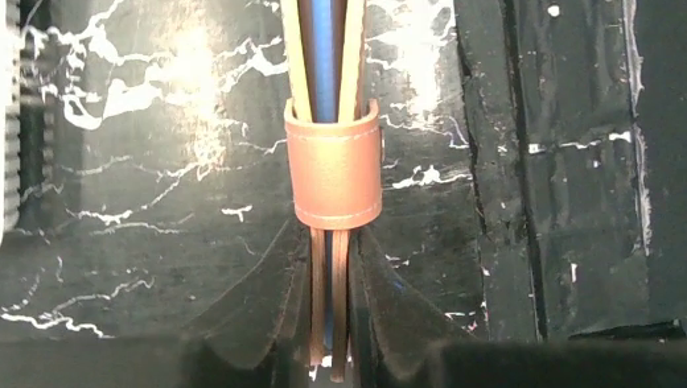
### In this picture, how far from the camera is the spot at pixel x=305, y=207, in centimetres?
11.9 centimetres, roughly.

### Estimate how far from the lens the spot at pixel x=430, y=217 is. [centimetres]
It's roughly 32.3 centimetres from the lens.

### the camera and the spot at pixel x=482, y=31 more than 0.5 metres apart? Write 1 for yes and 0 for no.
0

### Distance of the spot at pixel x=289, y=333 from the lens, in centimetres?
Depth: 8.0 centimetres.

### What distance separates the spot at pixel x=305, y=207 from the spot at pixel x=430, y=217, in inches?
I get 8.4 inches.

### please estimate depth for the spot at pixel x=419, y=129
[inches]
Looks like 12.4 inches.

